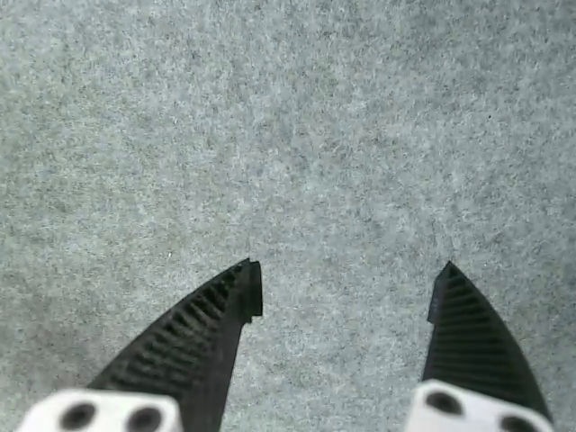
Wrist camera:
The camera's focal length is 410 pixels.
Q: How much distance separates the camera from the surface at <562, 360>?
(A) 0.34 meters (B) 0.11 meters (C) 0.23 meters (D) 0.16 meters
A: (C) 0.23 meters
Q: If I'm looking through this camera, how far away is the surface at <115, 19>?
(A) 0.12 meters (B) 0.20 meters
A: (B) 0.20 meters
Q: Quick one: depth of the surface at <107, 413>?
(A) 0.07 meters (B) 0.16 meters (C) 0.11 meters
A: (A) 0.07 meters
Q: what is the distance from camera to the surface at <14, 257> minus the distance to the surface at <473, 166>
Use metres. No need to be exact.
A: 0.04 meters
Q: I need to know if the surface at <197, 30> is closer than 0.4 meters to the camera.
(A) No (B) Yes
A: (B) Yes
Q: how far away is the surface at <249, 58> from the camera in this shot
(A) 0.10 meters (B) 0.41 meters (C) 0.85 meters (D) 0.20 meters
A: (D) 0.20 meters
